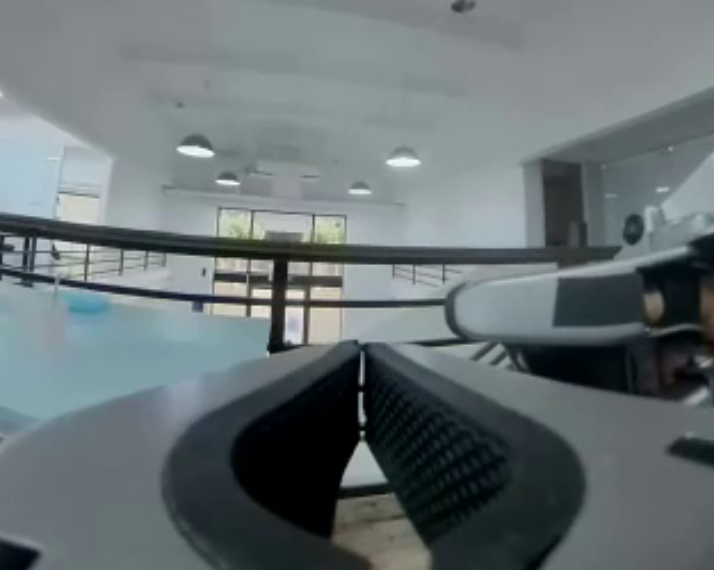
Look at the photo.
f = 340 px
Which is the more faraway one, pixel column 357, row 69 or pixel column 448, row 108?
pixel column 448, row 108
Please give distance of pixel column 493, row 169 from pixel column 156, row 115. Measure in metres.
Close to 6.44 meters.
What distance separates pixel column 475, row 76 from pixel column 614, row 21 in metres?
The distance is about 2.55 meters.
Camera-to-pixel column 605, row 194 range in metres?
That's 4.96 meters.
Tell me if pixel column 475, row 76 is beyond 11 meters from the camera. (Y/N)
N
